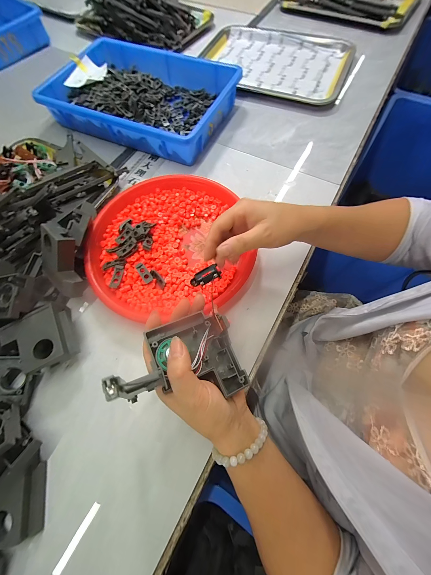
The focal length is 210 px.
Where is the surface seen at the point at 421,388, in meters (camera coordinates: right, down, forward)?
(0.165, 0.081, 0.170)

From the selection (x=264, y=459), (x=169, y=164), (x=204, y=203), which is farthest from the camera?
(x=169, y=164)

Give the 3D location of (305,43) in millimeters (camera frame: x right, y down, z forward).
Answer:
(239, -647, 566)

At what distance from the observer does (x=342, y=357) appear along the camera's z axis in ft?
0.949

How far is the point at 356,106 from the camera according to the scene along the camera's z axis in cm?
47.2

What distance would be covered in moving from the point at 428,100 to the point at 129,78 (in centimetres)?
77.1

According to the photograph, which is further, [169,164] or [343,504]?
[169,164]

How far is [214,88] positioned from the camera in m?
0.490

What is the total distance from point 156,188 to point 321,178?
0.992ft

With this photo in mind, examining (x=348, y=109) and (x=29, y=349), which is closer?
(x=29, y=349)

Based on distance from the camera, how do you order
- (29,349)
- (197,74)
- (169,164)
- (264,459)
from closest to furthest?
(264,459)
(29,349)
(169,164)
(197,74)

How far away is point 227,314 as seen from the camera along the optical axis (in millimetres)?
301

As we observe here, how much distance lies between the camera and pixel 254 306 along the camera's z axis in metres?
0.312

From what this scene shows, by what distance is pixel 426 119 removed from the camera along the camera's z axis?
595 mm

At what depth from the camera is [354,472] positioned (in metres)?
0.179

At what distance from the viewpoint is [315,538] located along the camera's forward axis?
19.8 cm

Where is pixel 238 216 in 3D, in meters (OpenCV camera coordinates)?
(0.024, -0.077, 0.229)

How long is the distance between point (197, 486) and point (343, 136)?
0.638 m

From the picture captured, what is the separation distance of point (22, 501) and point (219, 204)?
449 millimetres

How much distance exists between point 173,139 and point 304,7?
70.6 cm

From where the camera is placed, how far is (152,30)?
21.93 inches

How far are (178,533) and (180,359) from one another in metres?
0.212

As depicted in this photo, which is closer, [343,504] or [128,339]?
[343,504]
